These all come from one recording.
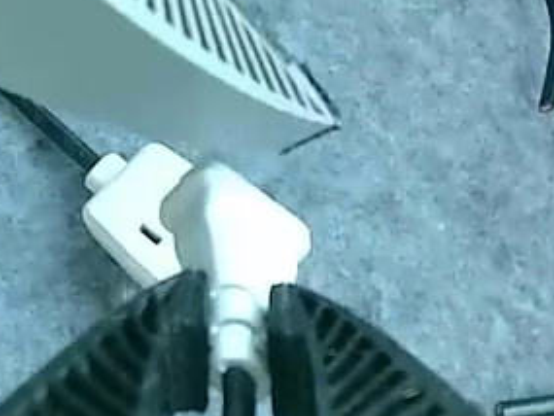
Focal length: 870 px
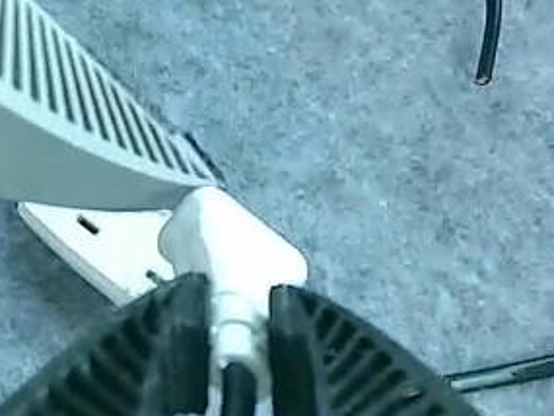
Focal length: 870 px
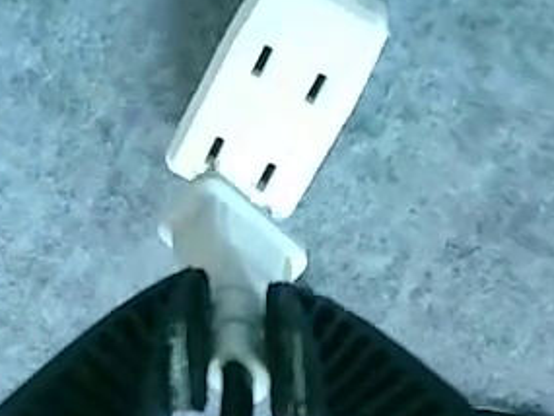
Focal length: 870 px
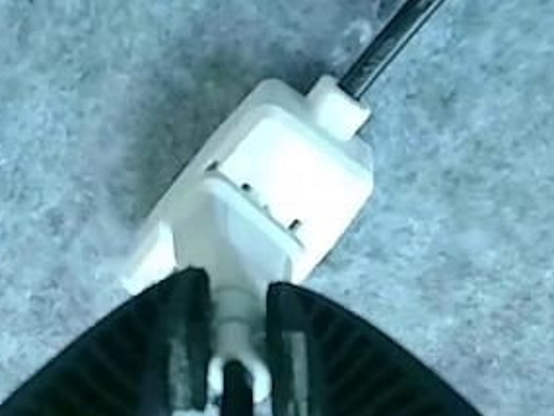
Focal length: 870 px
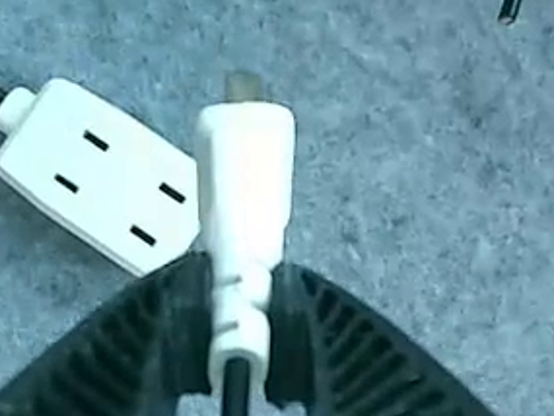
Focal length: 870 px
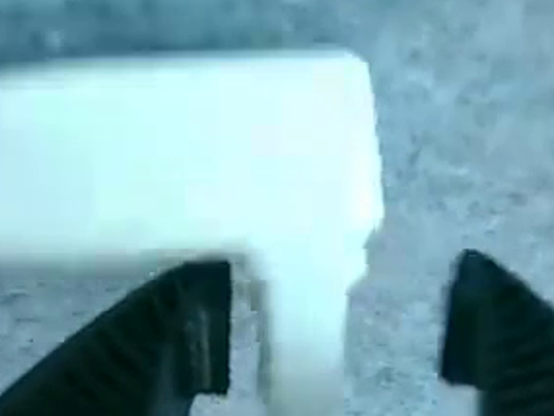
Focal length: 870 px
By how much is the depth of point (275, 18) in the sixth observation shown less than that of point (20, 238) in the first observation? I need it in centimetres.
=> 12.0 centimetres
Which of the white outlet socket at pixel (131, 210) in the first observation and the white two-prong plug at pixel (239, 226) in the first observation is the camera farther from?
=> The white outlet socket
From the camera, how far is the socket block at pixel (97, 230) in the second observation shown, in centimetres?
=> 21.1 centimetres
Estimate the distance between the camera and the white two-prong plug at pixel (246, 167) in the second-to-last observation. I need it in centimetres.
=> 12.5 centimetres
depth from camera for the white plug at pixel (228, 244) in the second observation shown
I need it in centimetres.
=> 13.5 centimetres
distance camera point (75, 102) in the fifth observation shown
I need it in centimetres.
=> 20.6 centimetres
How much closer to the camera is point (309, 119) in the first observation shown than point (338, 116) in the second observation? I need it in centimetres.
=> 11.5 centimetres
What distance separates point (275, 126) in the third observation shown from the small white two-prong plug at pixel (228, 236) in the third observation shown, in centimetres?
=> 4.2 centimetres
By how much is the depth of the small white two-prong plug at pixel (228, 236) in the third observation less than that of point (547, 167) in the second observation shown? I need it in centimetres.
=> 10.8 centimetres
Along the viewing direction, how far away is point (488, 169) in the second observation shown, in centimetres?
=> 24.5 centimetres
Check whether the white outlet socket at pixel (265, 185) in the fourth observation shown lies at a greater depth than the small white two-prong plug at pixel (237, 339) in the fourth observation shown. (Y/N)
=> Y
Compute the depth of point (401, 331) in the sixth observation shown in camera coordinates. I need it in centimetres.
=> 16.5 centimetres
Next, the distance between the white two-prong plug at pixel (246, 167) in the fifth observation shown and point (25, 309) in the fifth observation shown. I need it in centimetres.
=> 12.0 centimetres
